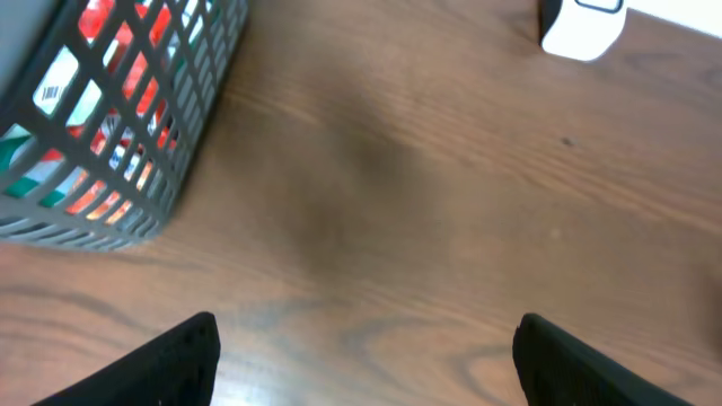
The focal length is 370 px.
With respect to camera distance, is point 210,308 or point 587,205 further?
point 587,205

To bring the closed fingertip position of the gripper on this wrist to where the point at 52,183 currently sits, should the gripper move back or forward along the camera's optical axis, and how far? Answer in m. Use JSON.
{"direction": "forward", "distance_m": 0.079}

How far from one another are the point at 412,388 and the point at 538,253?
208mm

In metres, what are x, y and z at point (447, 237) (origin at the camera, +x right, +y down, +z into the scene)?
(0.093, 0.038, 0.407)

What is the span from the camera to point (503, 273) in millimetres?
406

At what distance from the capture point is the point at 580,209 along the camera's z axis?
44.7 cm

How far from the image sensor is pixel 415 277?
1.275ft

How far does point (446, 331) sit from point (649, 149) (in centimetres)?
38.4

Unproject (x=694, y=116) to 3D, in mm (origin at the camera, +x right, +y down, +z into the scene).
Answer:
(479, -126, 526)

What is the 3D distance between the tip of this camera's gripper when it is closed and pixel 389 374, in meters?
0.29

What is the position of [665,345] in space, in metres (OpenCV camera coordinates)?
(0.344, 0.163, 0.414)

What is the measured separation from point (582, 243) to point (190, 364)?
462mm

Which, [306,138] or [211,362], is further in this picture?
[306,138]

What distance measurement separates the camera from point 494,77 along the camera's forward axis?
1.585 ft

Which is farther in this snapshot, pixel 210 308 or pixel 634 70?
pixel 634 70

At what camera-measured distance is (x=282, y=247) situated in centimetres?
37.5

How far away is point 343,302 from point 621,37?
1.857ft

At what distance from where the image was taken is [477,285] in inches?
15.63

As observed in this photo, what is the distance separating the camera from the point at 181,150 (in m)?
0.32

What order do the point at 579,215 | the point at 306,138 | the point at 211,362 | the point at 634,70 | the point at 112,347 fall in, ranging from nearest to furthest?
the point at 211,362, the point at 112,347, the point at 306,138, the point at 579,215, the point at 634,70

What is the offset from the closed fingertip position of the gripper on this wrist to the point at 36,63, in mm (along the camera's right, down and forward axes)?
(-117, -84, 35)

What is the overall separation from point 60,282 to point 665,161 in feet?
2.35

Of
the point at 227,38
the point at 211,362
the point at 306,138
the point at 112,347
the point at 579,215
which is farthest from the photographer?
the point at 579,215

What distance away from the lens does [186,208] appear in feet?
1.21

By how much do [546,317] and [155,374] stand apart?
0.42 metres

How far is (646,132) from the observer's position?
1.645 feet

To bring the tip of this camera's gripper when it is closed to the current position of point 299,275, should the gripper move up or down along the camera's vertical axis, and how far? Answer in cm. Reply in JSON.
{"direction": "down", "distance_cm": 3.9}
